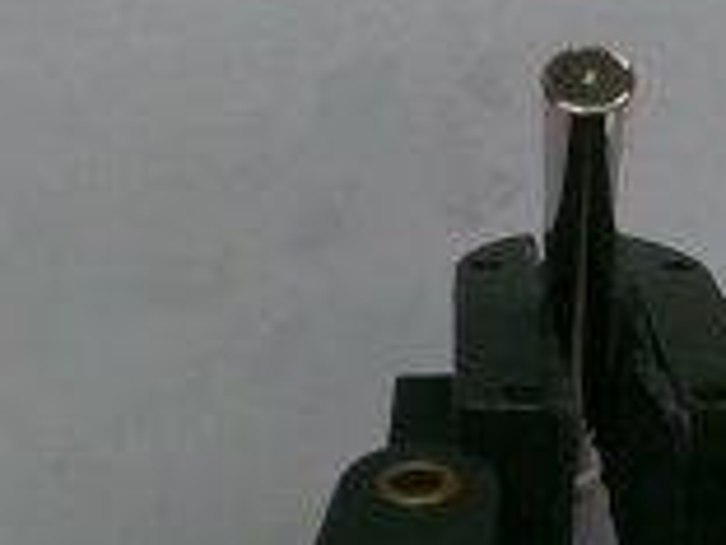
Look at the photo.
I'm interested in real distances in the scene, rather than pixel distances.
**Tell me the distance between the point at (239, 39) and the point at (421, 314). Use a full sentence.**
The direct distance between the point at (239, 39) and the point at (421, 314) works out to 6cm.

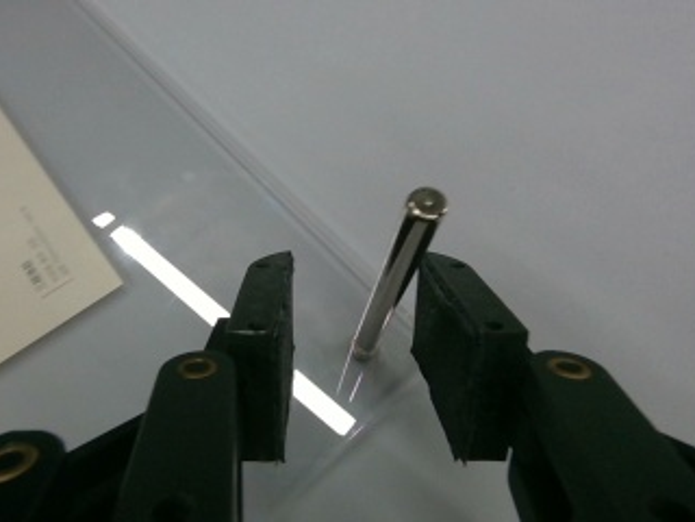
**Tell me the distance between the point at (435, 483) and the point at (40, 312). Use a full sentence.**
The direct distance between the point at (435, 483) and the point at (40, 312) works out to 11cm.

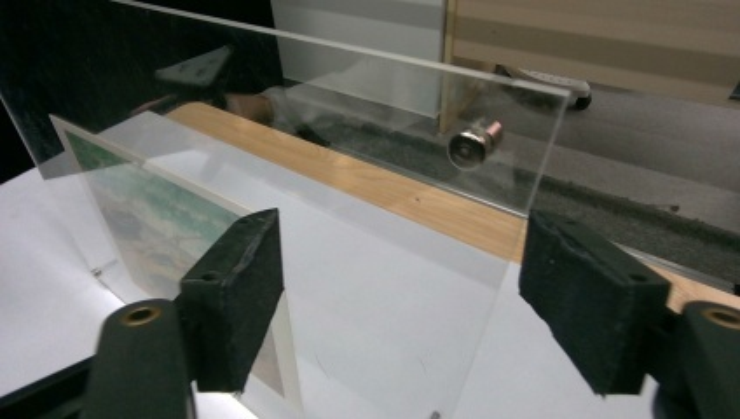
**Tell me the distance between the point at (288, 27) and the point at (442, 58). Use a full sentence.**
The direct distance between the point at (288, 27) and the point at (442, 58) works out to 68cm.

